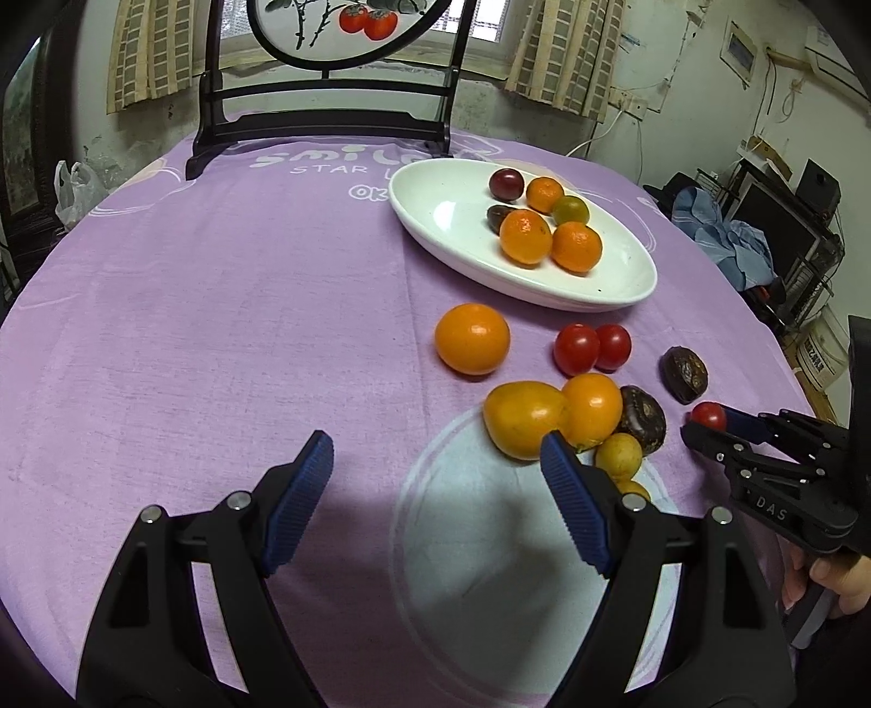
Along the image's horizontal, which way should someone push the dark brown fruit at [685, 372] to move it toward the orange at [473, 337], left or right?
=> Left
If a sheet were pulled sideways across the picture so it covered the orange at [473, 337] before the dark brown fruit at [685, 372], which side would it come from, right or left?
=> Left
